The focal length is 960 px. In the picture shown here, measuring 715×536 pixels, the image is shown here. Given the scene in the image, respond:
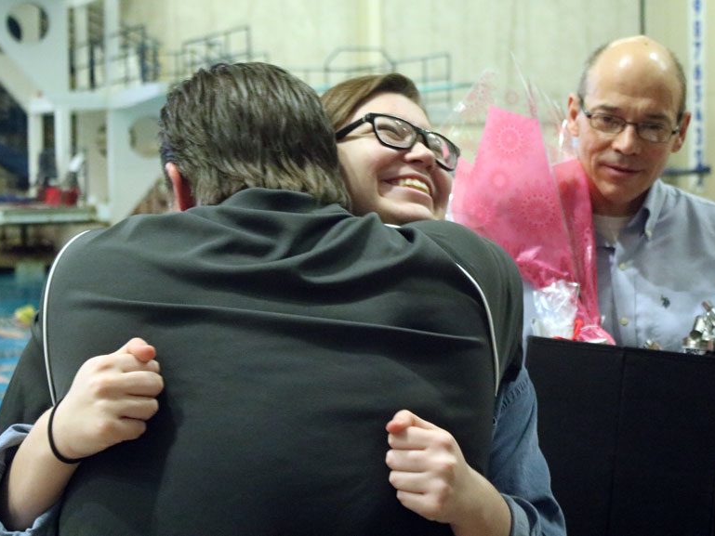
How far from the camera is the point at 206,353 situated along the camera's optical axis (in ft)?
3.29

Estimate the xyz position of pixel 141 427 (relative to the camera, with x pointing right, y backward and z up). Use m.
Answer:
(-0.23, -1.01, -0.17)

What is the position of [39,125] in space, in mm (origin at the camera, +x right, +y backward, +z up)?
(-5331, -16133, 2385)

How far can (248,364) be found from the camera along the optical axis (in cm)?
100

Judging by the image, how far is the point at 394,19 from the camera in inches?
600

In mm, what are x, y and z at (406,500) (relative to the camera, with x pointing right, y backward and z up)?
(51, -999, -241)

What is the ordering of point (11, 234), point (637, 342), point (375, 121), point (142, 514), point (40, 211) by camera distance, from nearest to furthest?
point (142, 514)
point (375, 121)
point (637, 342)
point (40, 211)
point (11, 234)

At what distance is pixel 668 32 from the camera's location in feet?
48.2

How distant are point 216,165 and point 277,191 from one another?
0.10 metres

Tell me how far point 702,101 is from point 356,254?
1253cm

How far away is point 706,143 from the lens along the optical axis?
13.4 m

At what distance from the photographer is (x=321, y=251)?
1034 millimetres

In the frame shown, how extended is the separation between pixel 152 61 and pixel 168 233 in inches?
555

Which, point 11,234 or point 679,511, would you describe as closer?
point 679,511

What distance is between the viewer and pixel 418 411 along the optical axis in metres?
1.02

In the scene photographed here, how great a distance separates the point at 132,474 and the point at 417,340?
33 cm

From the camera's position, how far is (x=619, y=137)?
6.67 feet

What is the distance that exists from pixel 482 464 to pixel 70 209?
13.3m

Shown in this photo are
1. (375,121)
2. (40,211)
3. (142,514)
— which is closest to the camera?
(142,514)

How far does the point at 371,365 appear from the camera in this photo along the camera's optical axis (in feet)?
3.32

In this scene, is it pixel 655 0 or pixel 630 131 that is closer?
pixel 630 131

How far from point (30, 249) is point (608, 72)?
15.0m

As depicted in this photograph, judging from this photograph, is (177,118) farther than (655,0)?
No
